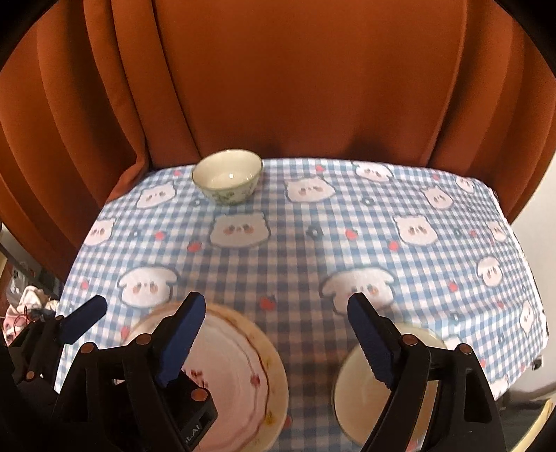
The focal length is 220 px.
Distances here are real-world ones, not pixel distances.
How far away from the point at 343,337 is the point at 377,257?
0.475 feet

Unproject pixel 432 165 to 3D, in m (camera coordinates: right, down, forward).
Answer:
(0.449, -0.182, 0.492)

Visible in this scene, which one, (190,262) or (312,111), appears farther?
(312,111)

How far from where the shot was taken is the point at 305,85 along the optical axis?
357 mm

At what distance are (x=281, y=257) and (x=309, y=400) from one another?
209mm

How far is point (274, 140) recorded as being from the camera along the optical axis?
0.466 meters

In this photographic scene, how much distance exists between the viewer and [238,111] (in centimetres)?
40.0

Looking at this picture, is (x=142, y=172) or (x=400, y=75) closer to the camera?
(x=400, y=75)

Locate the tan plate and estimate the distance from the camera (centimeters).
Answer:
(273, 369), 18.3 centimeters

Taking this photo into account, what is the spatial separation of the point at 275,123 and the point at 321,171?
149 mm

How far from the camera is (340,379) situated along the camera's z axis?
14.4 cm

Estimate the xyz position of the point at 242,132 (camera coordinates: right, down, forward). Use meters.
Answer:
(-0.078, -0.208, 0.445)

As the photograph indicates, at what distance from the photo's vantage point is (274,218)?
14.94 inches

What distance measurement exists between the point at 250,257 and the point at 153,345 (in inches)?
10.04

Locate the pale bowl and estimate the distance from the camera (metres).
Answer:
(358,387), 0.139 metres

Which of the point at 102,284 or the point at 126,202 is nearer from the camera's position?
the point at 102,284

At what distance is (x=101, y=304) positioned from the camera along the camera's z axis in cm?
12.1

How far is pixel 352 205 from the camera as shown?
1.321 ft

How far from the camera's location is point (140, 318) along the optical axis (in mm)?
251
